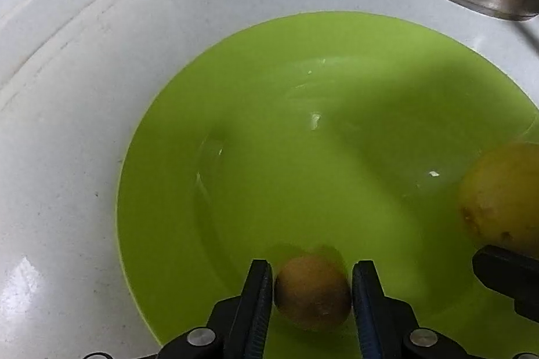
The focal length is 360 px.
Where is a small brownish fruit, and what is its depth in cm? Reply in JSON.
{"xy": [311, 290], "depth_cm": 10.9}
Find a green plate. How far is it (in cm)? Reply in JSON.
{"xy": [331, 133], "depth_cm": 17.6}
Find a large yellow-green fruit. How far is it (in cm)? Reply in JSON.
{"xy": [517, 191], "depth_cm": 11.0}
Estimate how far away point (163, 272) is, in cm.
12.6
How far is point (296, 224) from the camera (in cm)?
15.2
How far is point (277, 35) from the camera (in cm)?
19.3
